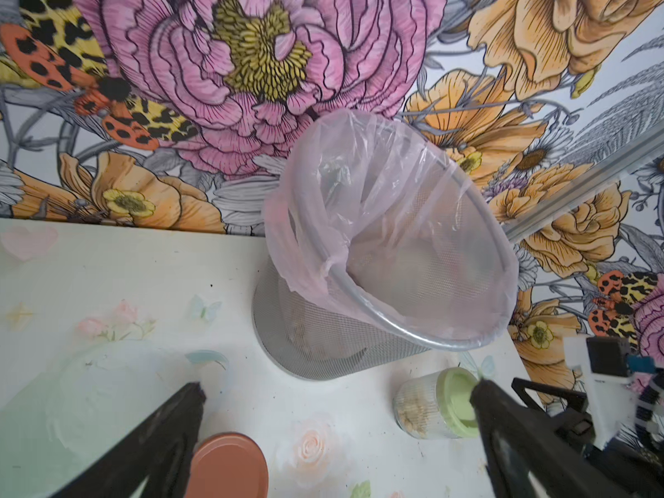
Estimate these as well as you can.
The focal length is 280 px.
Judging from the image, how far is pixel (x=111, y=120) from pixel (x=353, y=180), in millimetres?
roughly 268 mm
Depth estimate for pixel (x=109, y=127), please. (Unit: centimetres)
roughly 30.8 cm
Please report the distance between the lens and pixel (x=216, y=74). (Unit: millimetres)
roughly 286 mm
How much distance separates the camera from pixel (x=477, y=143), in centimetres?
roughly 44.8 cm
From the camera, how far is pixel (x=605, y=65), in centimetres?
roughly 36.9 cm
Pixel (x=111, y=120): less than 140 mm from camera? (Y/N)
N
